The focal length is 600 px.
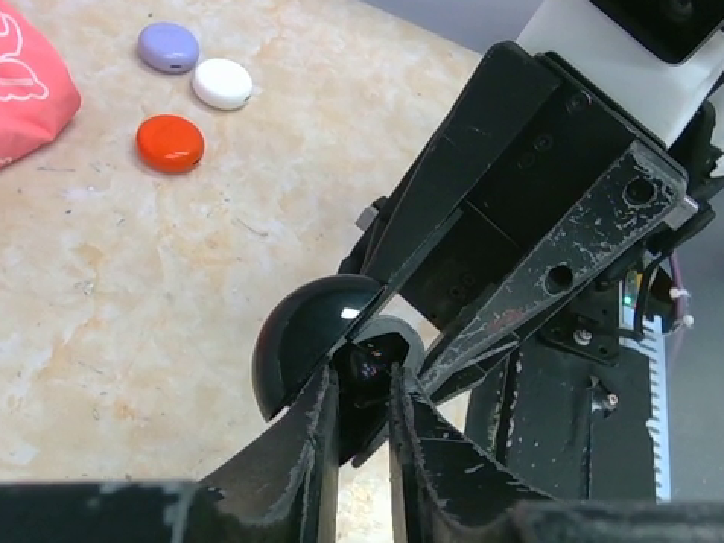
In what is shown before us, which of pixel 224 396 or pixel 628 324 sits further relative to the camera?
pixel 628 324

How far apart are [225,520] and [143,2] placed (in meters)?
0.609

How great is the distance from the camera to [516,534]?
3.8 cm

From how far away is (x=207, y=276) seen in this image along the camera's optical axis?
0.409 m

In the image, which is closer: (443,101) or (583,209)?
(583,209)

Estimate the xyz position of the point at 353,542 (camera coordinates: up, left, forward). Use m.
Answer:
(-0.157, 0.005, 0.335)

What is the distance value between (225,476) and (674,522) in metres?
0.063

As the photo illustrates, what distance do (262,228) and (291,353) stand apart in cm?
31.6

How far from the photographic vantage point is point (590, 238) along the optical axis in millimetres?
171

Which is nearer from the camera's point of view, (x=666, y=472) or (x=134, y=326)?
(x=134, y=326)

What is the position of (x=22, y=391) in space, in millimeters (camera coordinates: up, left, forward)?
(-68, 192, 329)

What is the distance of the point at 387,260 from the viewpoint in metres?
0.175

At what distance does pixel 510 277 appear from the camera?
174 mm

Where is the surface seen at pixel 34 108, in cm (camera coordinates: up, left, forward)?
(11.0, 22.1, 40.5)

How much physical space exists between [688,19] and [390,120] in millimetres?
414

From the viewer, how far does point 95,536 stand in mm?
31

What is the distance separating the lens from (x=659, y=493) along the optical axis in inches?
16.04

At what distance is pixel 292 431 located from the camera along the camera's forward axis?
0.328 feet

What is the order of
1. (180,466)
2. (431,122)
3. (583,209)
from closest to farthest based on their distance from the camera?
(583,209)
(180,466)
(431,122)

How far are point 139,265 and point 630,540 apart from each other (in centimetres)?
40.2

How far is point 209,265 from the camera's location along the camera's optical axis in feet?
1.358

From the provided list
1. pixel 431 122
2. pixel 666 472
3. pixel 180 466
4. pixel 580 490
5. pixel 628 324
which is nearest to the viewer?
pixel 180 466
